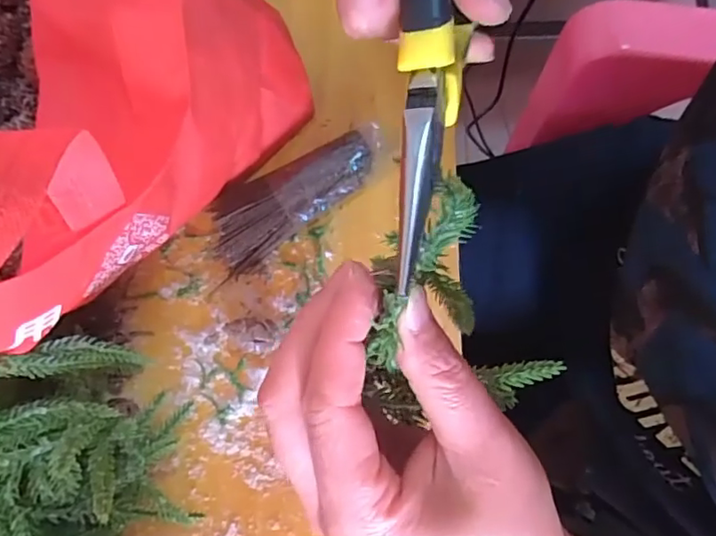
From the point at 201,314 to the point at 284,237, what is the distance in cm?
7.4

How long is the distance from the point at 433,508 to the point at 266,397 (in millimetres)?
58

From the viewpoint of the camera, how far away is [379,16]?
17.8 centimetres

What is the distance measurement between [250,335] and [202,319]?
0.150 ft

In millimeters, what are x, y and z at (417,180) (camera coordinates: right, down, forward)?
(17, -25, 162)

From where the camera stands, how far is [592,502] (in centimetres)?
23.3

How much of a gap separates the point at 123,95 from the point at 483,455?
0.225 m

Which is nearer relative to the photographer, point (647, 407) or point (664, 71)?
point (647, 407)

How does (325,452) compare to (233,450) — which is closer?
(325,452)

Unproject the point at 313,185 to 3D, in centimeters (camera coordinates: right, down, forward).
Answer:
(-2.9, -5.5, 38.0)

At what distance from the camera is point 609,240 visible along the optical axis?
403 millimetres

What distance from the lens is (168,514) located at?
0.315 metres

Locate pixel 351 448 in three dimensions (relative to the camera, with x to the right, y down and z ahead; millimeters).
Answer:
(-2, 49, 155)

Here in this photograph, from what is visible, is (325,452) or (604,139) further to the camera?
(604,139)

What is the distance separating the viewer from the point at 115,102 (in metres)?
0.273

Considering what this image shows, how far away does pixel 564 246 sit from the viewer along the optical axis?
0.417m

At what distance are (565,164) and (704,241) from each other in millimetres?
264

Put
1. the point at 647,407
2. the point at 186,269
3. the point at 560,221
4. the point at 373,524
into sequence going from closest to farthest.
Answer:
the point at 373,524
the point at 647,407
the point at 186,269
the point at 560,221

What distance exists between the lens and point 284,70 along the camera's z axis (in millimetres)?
392

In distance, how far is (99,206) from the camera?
0.720 feet

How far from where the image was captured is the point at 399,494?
0.161 m

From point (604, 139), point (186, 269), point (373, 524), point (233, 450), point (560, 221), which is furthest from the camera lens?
point (604, 139)

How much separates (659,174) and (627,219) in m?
0.160
